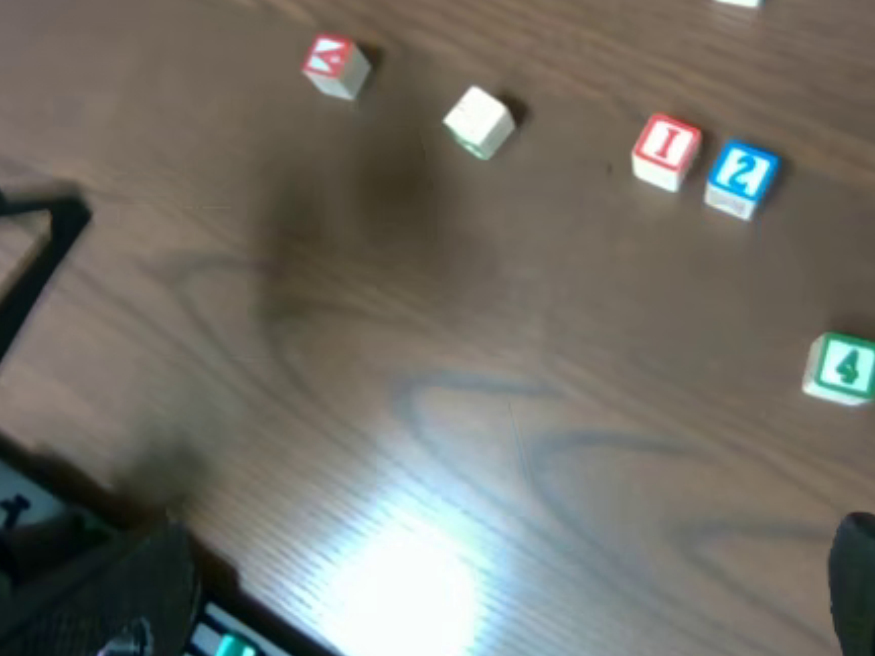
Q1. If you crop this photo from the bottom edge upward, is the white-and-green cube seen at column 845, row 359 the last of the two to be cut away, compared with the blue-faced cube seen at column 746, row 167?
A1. no

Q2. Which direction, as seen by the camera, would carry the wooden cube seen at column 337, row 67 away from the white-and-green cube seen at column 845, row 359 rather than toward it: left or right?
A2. left

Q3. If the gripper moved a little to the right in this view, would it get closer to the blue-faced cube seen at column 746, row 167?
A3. yes

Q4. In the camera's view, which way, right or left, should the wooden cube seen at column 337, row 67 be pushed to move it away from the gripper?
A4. left

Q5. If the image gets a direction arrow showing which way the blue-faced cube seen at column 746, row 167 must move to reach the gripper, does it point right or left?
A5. left

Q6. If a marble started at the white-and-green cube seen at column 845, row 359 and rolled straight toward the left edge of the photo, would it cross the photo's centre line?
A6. yes

